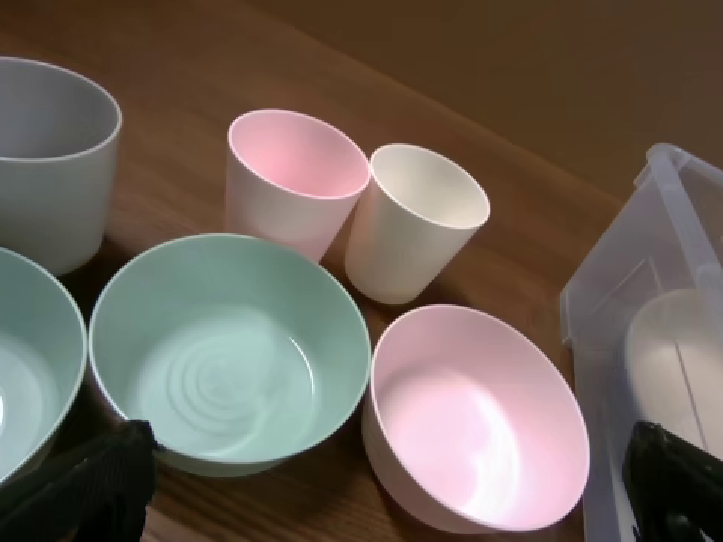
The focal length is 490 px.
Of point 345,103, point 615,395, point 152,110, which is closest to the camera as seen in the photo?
point 615,395

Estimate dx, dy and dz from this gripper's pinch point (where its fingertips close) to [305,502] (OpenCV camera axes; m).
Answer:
(-0.031, 0.070, 0.126)

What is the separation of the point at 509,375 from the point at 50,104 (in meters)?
0.28

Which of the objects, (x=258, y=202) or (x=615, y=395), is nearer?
(x=258, y=202)

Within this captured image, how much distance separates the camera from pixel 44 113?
244 mm

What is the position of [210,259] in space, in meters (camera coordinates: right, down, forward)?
(-0.075, -0.006, 0.251)

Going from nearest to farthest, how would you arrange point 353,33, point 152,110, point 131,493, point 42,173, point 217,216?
point 131,493, point 42,173, point 217,216, point 152,110, point 353,33

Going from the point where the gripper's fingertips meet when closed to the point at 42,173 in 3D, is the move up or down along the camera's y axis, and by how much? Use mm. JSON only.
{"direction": "up", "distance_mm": 72}

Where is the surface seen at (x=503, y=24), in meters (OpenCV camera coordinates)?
(0.156, -0.270, 0.524)

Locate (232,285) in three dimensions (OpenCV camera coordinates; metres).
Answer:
(-0.068, 0.008, 0.267)

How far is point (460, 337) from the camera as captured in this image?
0.922ft

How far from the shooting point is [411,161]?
31.4cm

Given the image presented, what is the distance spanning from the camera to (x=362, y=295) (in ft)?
1.05

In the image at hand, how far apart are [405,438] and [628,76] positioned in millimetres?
477

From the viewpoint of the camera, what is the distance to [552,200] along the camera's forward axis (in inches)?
20.21

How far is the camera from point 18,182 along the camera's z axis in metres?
0.20

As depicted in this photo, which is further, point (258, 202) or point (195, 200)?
point (195, 200)

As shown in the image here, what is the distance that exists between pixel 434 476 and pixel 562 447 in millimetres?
68

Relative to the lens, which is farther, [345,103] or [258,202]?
[345,103]

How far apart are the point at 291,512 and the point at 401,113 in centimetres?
42.7

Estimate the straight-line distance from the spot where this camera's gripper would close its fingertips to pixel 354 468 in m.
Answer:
0.16

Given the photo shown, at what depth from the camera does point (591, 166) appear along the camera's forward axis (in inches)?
22.74

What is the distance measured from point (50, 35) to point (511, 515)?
0.48 m

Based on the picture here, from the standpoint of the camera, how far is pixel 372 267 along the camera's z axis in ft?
0.98

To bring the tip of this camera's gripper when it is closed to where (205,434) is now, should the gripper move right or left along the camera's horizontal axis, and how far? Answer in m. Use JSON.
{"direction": "left", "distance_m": 0.076}

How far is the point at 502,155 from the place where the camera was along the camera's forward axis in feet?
1.80

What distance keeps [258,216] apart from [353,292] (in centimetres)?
9.4
